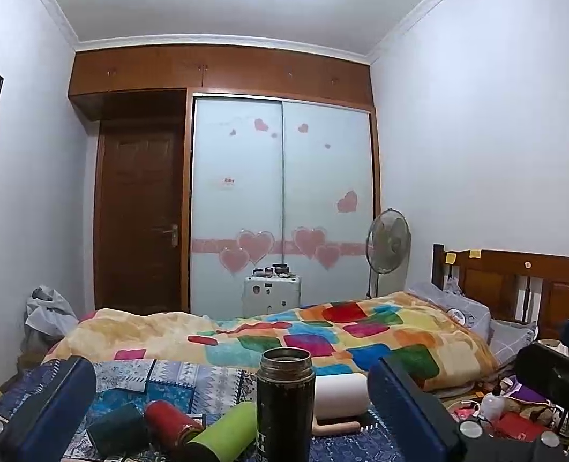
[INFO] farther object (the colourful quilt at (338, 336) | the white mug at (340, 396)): colourful quilt
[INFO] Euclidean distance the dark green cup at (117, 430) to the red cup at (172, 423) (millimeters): 86
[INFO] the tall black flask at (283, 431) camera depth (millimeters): 291
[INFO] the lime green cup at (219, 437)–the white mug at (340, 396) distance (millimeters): 237
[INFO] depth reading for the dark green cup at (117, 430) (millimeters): 371
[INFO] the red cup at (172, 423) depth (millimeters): 410
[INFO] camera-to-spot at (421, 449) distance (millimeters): 71
